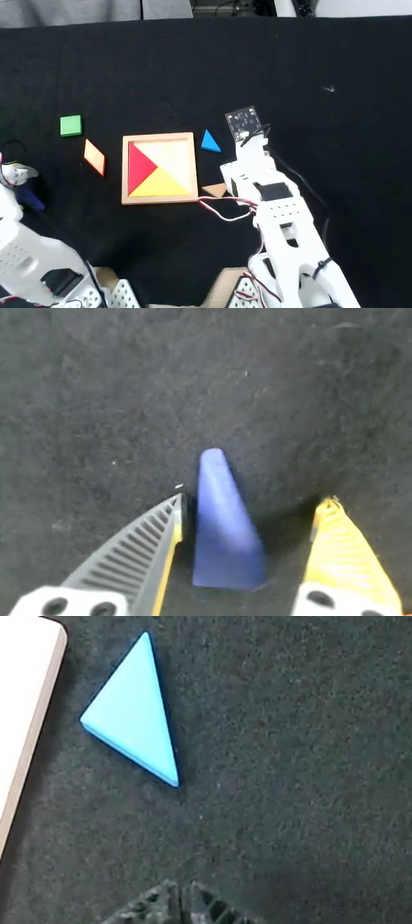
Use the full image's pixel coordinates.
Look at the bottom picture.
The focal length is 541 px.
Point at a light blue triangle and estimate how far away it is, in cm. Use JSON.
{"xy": [134, 717], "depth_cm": 15.9}
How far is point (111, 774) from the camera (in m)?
0.164
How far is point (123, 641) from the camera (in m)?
0.170
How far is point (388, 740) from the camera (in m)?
0.171
